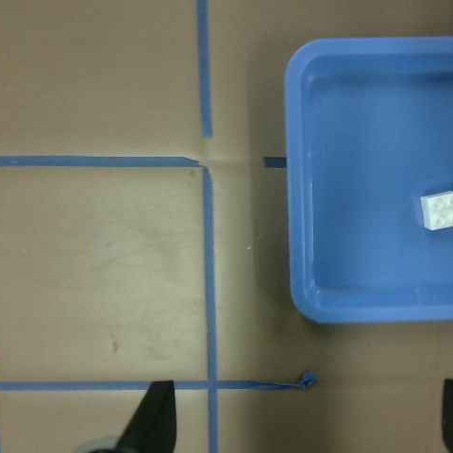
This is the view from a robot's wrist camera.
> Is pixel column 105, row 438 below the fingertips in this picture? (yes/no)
Yes
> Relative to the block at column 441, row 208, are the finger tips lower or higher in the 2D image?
Lower
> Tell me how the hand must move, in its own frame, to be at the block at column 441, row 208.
5.7 in right, 1.8 in up, 10.8 in forward
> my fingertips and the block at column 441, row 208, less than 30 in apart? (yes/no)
Yes
